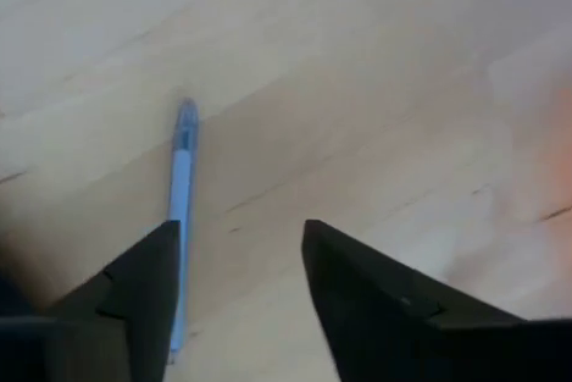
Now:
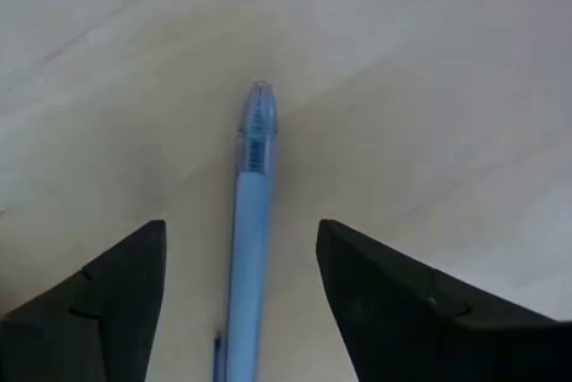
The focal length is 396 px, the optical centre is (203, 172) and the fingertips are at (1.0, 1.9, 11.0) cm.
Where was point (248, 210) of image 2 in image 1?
[179, 173]
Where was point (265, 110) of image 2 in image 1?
[190, 114]
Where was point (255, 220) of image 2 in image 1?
[183, 180]
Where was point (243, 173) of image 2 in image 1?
[177, 151]
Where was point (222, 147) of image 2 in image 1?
[165, 135]
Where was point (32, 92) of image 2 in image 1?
[54, 97]
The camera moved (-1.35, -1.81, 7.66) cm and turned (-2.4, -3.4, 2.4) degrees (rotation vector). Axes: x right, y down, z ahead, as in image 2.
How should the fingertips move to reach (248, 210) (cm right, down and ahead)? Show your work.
Match in image 1: (179, 173)
Lens distortion: small
With the camera's turn undone = (179, 173) rotated by (2.4, 3.4, -2.4) degrees = (202, 157)
Parallax in y = 157 − 210 = -53 px
Pixels from centre = 157 − 172 = -15 px
Depth = (focal length × move down − pixels from centre × move ahead) / parallax = (396 × (-1.81) − (-15) × 7.66) / (-53) = (-716.76 − (-114.9)) / (-53) = -601.86 / (-53) = 11.4 cm
Right of the camera = (x − centre x) × depth / focal length = (248 − 203) × 11.4 / 396 = 1.3 cm
Down from the camera = (y − centre y) × depth / focal length = (210 − 172) × 11.4 / 396 = 1.1 cm
Offset = (right, down, depth) − fingertips = (1.3, 1.1, 11.4) − (1.0, 1.9, 11.0) = (0.3, -0.8, 0.4) cm
Between the fingers? maybe
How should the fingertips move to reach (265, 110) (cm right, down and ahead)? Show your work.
Match in image 1: (190, 114)
Lens distortion: small
With the camera's turn undone = (190, 114) rotated by (2.4, 3.4, -2.4) degrees = (211, 97)
Parallax in x = 211 − 265 = -54 px
Pixels from centre = 211 − 203 = 8 px
Depth = (focal length × move right − pixels from centre × move ahead) / parallax = (396 × (-1.35) − 8 × 7.66) / (-54) = (-534.6 − 61.28) / (-54) = -595.88 / (-54) = 11.0 cm
Right of the camera = (x − centre x) × depth / focal length = (265 − 203) × 11.0 / 396 = 1.7 cm
Down from the camera = (y − centre y) × depth / focal length = (110 − 172) × 11.0 / 396 = -1.7 cm
Offset = (right, down, depth) − fingertips = (1.7, -1.7, 11.0) − (1.0, 1.9, 11.0) = (0.7, -3.6, 0.0) cm
Between the fingers? no
